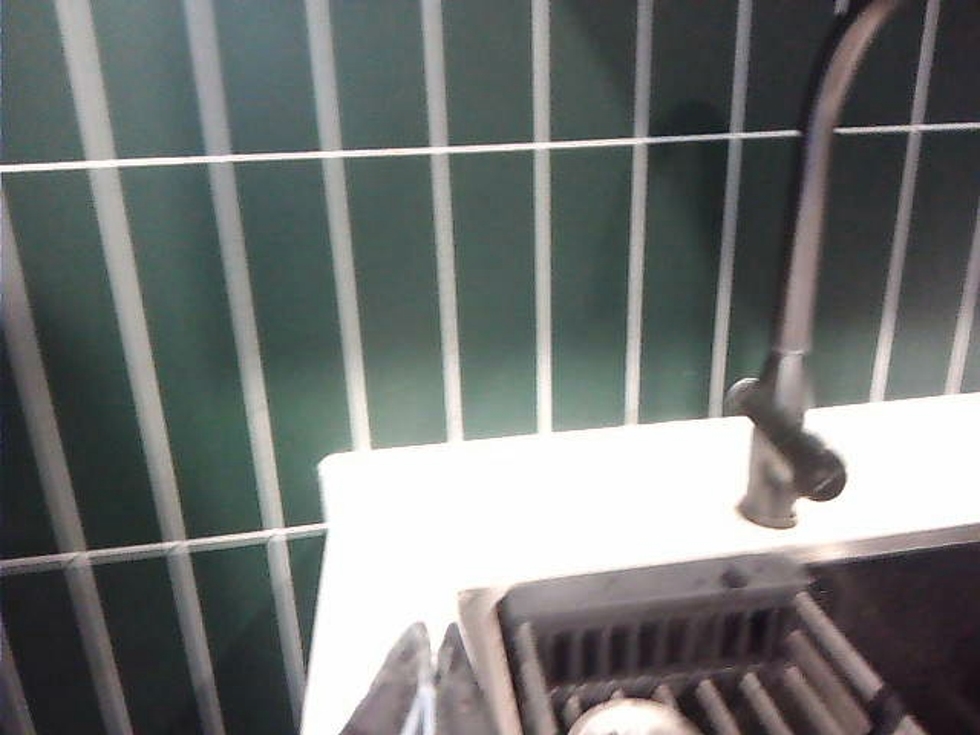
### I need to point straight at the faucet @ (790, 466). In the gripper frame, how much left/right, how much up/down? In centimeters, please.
20.7 centimeters right / 21.6 centimeters down.

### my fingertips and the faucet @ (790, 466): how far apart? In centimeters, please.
44.5 centimeters.

